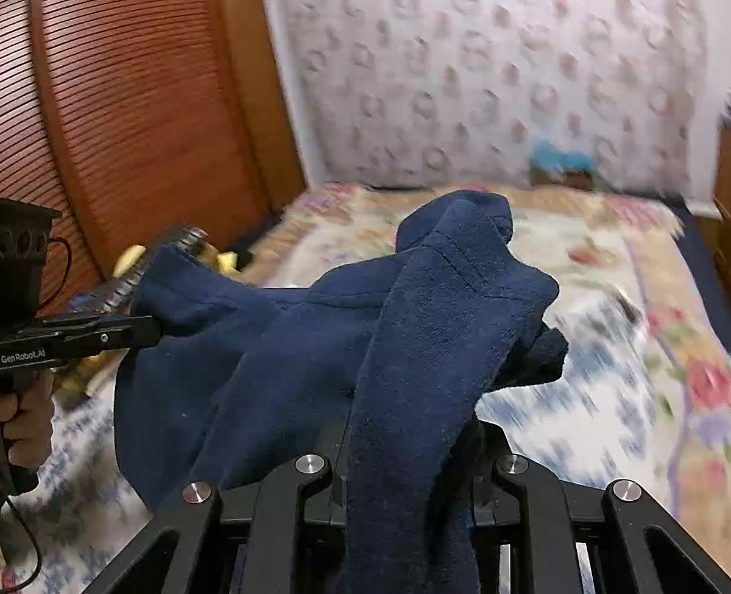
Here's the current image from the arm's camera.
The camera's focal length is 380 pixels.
Looking at the surface at (405, 572) and the surface at (342, 177), what sits nearer the lens is the surface at (405, 572).
From the surface at (405, 572) to the surface at (210, 214) it is 1.35 m.
The depth of the surface at (232, 200) is 1.32 m.
The camera is separated from the surface at (317, 108) by 2.10 m.
The surface at (712, 320) is at a depth of 0.62 m.
The direct distance between the surface at (317, 108) and the surface at (342, 177) works out to 0.47 m.
Relative to the camera, the surface at (210, 214) sits at a depth of 1.24 m.
